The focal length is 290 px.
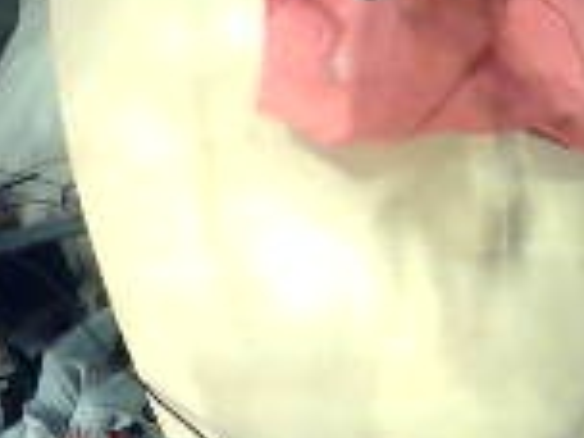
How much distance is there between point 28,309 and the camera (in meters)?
1.348

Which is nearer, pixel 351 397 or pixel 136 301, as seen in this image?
pixel 351 397

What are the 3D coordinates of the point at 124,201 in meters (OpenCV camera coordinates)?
(-0.178, -0.026, 0.283)

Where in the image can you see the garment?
(489, 55)

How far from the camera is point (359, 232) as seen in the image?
8.41 inches

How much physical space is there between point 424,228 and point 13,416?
180.8 centimetres

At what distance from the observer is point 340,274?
0.724 feet

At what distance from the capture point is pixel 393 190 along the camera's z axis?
0.203 meters

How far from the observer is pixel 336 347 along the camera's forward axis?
0.227 metres

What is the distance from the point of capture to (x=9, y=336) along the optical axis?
119.1 centimetres

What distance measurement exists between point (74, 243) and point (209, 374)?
67.08 inches

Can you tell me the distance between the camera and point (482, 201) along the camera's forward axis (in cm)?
18.5

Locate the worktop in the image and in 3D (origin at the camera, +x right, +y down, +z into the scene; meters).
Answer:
(355, 286), at (0.050, 0.050, 0.218)

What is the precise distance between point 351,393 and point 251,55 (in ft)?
0.978

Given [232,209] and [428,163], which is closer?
[428,163]

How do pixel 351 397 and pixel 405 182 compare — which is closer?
pixel 405 182

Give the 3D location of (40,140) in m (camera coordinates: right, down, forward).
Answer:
(-1.607, -0.642, 1.488)

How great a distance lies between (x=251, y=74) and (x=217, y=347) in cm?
25.6

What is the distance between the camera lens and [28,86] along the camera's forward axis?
1490 mm
